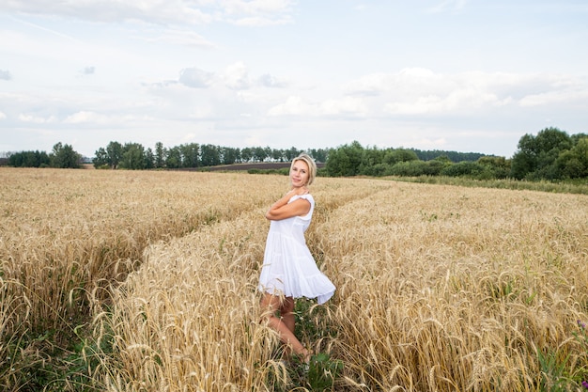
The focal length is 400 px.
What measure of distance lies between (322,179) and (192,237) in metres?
35.8

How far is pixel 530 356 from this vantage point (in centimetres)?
311

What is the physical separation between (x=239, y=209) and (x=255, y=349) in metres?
11.9

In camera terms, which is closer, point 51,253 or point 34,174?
point 51,253

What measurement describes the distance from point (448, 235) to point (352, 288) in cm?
372

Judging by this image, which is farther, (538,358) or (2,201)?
(2,201)

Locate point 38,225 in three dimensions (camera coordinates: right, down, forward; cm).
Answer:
(-530, 61, 824)

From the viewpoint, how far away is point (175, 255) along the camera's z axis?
18.9ft

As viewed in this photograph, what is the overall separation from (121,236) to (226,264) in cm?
341

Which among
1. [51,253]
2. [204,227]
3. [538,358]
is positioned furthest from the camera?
[204,227]

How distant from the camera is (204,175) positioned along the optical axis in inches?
1818

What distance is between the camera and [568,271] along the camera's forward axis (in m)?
5.24

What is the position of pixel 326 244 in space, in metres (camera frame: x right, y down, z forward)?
(0.68, 1.02, 8.30)

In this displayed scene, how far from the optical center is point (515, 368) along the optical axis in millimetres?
2695

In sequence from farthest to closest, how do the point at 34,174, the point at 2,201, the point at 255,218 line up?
the point at 34,174 > the point at 2,201 > the point at 255,218

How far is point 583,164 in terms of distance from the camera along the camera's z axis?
63.7 meters

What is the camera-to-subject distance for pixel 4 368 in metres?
4.04

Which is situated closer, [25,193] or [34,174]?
[25,193]

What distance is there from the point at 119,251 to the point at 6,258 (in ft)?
7.27

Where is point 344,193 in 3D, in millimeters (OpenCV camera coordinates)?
(2743, -154, 21641)

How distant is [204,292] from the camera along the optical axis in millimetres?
4078

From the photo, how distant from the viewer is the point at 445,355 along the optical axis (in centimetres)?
350

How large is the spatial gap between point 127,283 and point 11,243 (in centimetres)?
227
